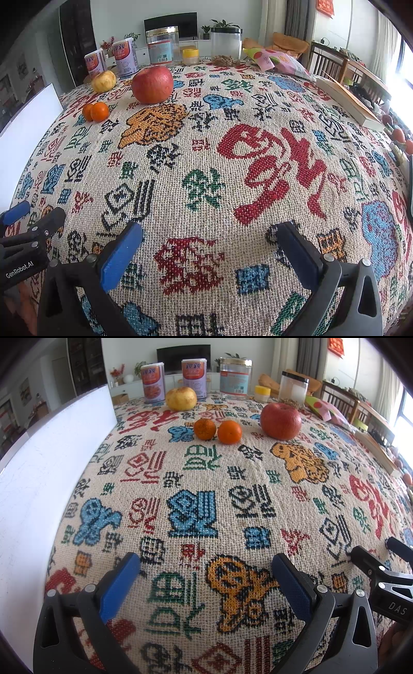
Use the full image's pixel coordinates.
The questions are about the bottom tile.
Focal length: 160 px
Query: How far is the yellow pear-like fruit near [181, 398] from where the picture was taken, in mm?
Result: Roughly 255 mm.
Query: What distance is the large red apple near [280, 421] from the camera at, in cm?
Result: About 18.2 cm from the camera.
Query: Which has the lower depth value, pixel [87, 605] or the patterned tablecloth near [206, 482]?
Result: Pixel [87, 605] is nearer the lens.
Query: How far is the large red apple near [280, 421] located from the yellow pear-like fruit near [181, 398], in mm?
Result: Somewhere around 193 mm.
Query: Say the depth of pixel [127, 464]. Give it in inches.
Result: The depth is 7.0 in.
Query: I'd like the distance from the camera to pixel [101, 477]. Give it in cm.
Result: It's roughly 16.6 cm from the lens.
